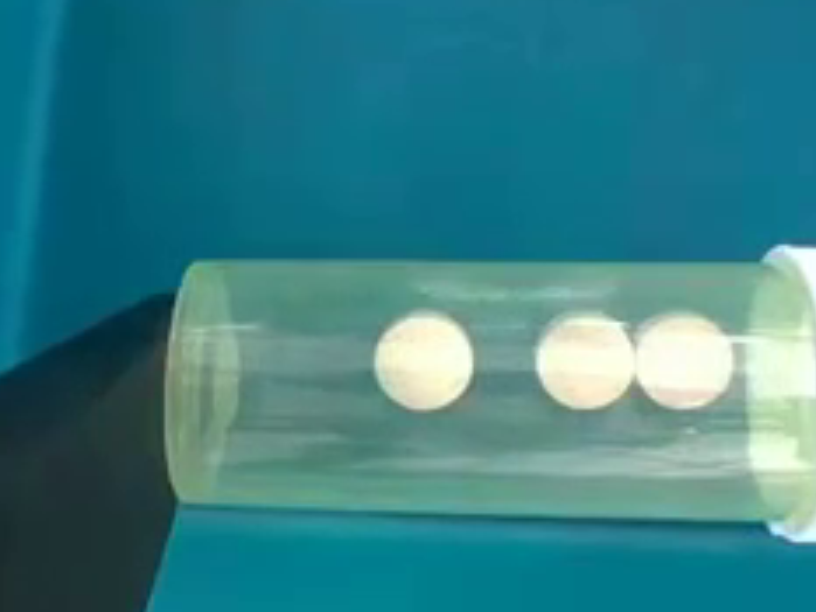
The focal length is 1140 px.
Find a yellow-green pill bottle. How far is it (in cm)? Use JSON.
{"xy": [492, 393], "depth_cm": 9.5}
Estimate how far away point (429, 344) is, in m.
0.10
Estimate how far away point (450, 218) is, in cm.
15.2
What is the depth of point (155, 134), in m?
0.14
